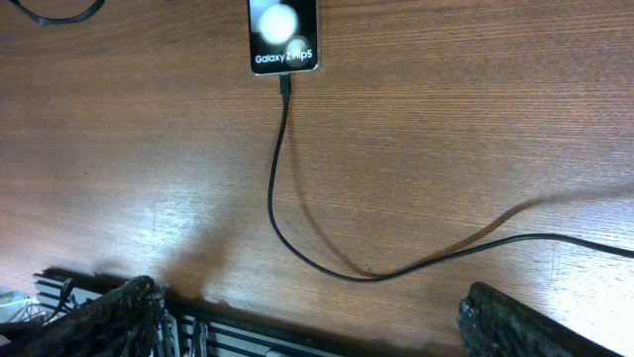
1. Robot, is the phone under 100mm from your finger tips?
no
